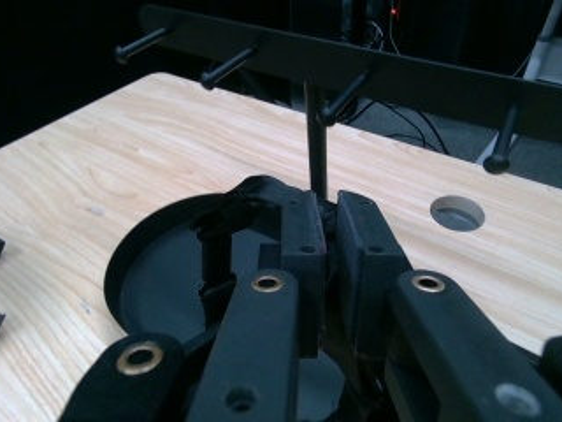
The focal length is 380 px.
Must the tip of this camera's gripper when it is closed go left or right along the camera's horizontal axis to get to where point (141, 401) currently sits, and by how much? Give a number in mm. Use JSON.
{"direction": "left", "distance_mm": 31}

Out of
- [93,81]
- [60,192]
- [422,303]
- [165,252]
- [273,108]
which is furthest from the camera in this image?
[93,81]

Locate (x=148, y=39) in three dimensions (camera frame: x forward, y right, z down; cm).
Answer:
(22.6, -7.8, -10.1)

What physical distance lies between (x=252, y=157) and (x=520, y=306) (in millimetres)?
309

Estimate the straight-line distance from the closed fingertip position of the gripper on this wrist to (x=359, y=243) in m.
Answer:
0.032

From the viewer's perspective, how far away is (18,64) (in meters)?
0.974

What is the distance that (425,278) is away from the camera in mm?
71

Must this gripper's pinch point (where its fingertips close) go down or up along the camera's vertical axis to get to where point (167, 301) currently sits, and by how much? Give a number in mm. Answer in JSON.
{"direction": "down", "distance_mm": 68}

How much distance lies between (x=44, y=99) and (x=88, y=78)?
144 millimetres

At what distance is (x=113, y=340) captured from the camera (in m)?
0.298

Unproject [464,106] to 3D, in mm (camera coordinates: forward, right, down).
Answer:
(165, 81, -46)

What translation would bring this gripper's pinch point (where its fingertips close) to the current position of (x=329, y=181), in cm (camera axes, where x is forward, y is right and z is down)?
(29.7, 3.9, -3.8)

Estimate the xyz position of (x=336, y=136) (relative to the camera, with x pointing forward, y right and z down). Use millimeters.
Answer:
(470, 69, -92)

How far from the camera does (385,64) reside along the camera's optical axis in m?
0.172

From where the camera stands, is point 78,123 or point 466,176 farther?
point 78,123

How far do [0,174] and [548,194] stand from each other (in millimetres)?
620

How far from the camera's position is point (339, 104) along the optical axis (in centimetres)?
16.2

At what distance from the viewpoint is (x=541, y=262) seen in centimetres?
30.7

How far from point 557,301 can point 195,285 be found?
0.286 metres

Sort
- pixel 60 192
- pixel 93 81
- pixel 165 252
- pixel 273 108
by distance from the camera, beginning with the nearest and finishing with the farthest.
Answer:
pixel 165 252 < pixel 60 192 < pixel 273 108 < pixel 93 81

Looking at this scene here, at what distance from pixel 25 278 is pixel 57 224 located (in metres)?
0.069

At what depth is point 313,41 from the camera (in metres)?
0.185

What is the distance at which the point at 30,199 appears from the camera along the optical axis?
0.439m

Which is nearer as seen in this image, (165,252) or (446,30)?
(165,252)

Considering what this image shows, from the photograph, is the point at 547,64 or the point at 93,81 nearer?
the point at 93,81

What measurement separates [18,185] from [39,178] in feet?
0.076

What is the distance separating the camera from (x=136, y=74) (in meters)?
1.280
